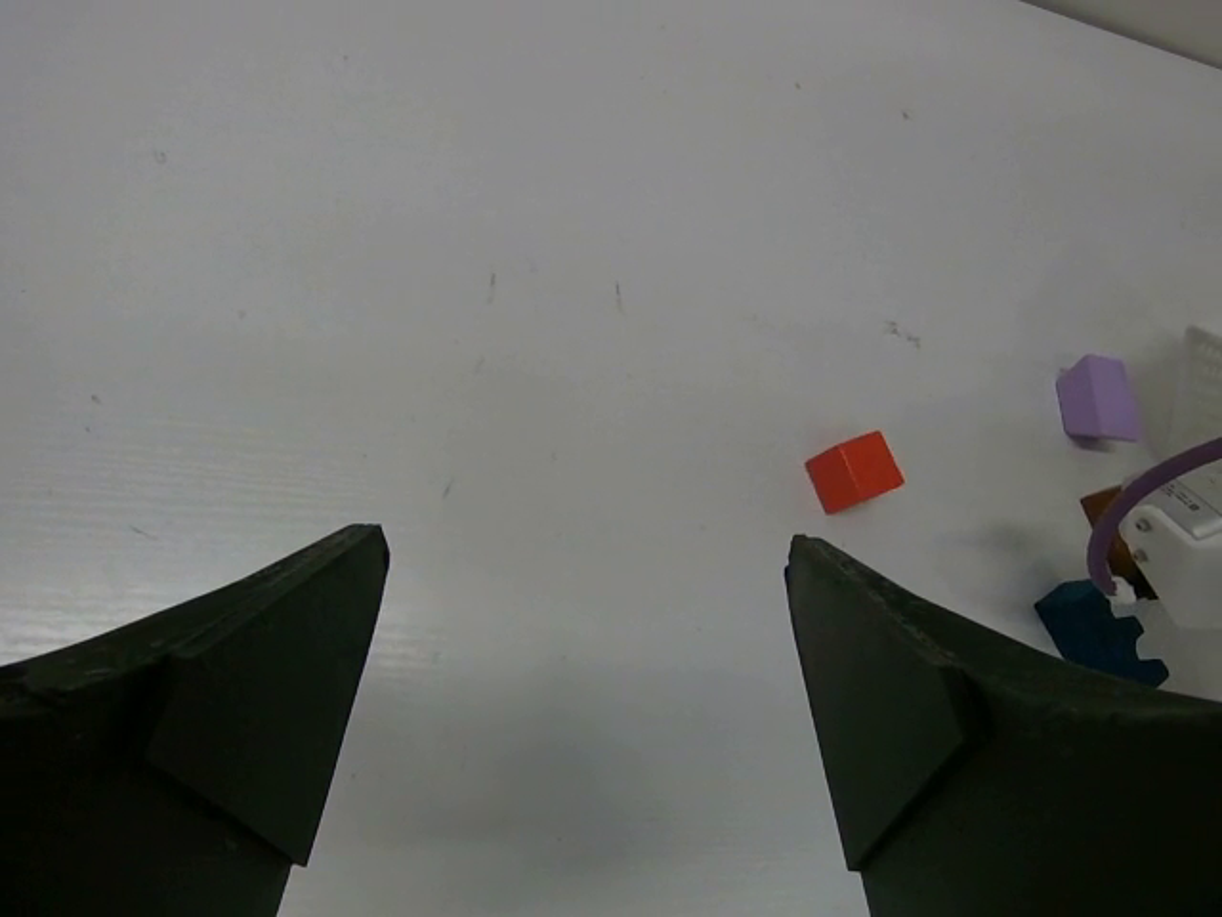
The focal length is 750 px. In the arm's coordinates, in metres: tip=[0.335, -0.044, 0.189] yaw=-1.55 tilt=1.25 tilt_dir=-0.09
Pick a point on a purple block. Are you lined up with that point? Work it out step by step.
Purple block: pixel (1098, 398)
Where the gripper would land if lowered straight down: (457, 646)
Offset right in the image ≈ 0.357 m
Offset up in the image ≈ 0.154 m
Image right, in the arm's axes = (cos(yaw), sin(yaw)) = (cos(-1.55), sin(-1.55)) = (0.021, -1.000)
Image up, in the arm's axes = (-sin(yaw), cos(yaw)) = (1.000, 0.021)
Move = offset right * image right + offset up * image up = 0.357 * (0.021, -1.000) + 0.154 * (1.000, 0.021) = (0.161, -0.354) m
Target = tip + move = (0.335, -0.044) + (0.161, -0.354) = (0.496, -0.398) m
Distance to move = sqrt(0.161^2 + (-0.354)^2) = 0.389 m
Lined up (within 0.02 m)? 0.389 >= 0.02, so no
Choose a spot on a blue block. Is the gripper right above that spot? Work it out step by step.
Blue block: pixel (1089, 614)
Where the gripper would land if lowered straight down: (457, 646)
Offset right in the image ≈ 0.319 m
Offset up in the image ≈ 0.026 m
Image right, in the arm's axes = (cos(yaw), sin(yaw)) = (cos(-1.55), sin(-1.55)) = (0.021, -1.000)
Image up, in the arm's axes = (-sin(yaw), cos(yaw)) = (1.000, 0.021)
Move = offset right * image right + offset up * image up = 0.319 * (0.021, -1.000) + 0.026 * (1.000, 0.021) = (0.033, -0.318) m
Target = tip + move = (0.335, -0.044) + (0.033, -0.318) = (0.368, -0.362) m
Distance to move = sqrt(0.033^2 + (-0.318)^2) = 0.320 m
Lined up (within 0.02 m)? 0.320 >= 0.02, so no
